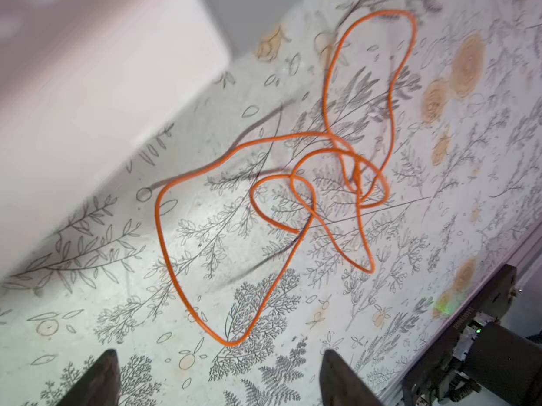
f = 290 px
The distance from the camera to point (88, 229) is 4.0in.
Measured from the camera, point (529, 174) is 14.5in away.
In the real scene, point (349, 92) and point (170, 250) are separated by 4.9in, point to point.
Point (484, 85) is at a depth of 10.0in.
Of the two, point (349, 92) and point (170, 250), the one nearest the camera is point (170, 250).
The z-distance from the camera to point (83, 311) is 4.3in.
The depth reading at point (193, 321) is 5.7in.
